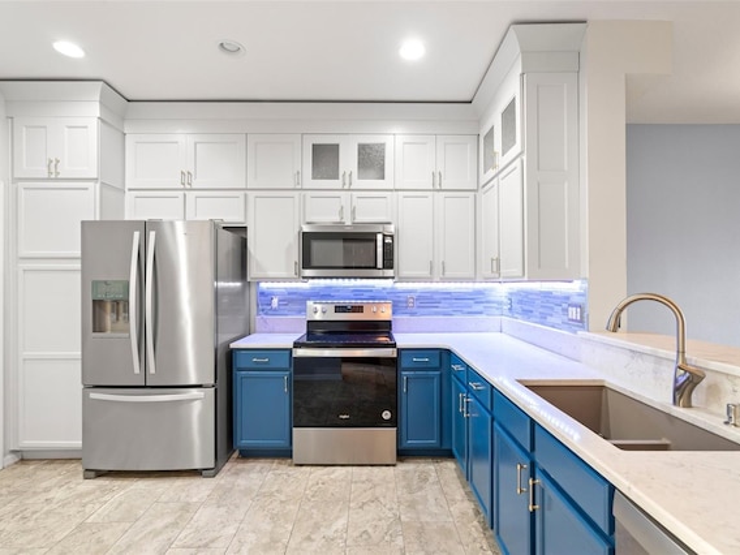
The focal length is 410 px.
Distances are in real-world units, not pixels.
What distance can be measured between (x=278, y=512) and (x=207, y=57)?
2.92 m

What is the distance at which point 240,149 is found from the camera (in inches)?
137

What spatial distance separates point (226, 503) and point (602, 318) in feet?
8.28

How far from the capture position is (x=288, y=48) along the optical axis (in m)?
2.62

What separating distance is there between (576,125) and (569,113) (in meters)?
0.08

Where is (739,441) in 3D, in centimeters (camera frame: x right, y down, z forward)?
(113, 50, 125)

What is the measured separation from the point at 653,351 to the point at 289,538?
79.0 inches

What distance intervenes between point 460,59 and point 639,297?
6.52 ft

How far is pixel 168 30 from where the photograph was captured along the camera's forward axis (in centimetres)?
245

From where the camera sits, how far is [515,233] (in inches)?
104

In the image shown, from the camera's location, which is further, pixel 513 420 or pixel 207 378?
pixel 207 378

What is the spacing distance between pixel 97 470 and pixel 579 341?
335 cm

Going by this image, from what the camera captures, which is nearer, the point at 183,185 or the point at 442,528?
the point at 442,528

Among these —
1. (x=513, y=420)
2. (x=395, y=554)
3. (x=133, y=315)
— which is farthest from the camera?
(x=133, y=315)

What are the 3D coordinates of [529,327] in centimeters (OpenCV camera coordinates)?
(121, 38, 310)

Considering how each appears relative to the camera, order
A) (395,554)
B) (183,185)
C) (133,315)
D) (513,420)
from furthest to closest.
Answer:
(183,185) > (133,315) > (395,554) > (513,420)

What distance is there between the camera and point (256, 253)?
3.47m

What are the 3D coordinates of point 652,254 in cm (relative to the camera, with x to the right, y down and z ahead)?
(246, -20, 356)

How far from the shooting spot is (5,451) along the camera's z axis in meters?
3.11

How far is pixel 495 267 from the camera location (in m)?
3.04

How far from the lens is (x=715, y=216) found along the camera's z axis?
3559 millimetres

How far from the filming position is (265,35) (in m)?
2.49

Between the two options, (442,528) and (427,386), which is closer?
(442,528)
